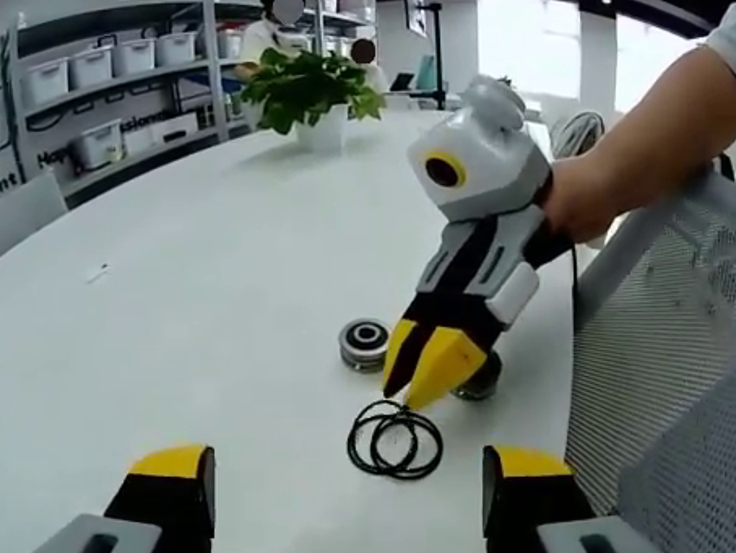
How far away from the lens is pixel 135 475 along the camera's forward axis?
0.070 meters

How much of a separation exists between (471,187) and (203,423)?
239 mm

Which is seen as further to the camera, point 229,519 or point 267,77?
point 267,77

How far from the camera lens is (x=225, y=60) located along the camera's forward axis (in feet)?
6.740

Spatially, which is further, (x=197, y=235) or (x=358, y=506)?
(x=197, y=235)

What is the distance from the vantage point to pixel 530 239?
7.00 inches

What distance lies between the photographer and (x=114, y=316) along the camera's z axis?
31.4 centimetres

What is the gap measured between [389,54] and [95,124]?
4.420 meters

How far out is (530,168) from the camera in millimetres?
180

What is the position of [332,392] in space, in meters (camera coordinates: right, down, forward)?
(-0.025, 0.082, 0.234)

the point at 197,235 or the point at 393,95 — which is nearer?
the point at 197,235

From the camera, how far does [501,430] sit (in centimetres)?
20.0

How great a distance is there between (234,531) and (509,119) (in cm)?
28.7

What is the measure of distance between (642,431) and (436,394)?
16.2 centimetres

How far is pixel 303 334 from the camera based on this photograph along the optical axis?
28.6 cm

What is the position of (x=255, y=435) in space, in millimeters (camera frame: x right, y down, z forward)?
(-75, 105, 204)

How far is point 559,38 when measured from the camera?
11.978 feet

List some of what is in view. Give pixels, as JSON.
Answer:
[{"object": "wall shelves", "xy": [15, 117]}]
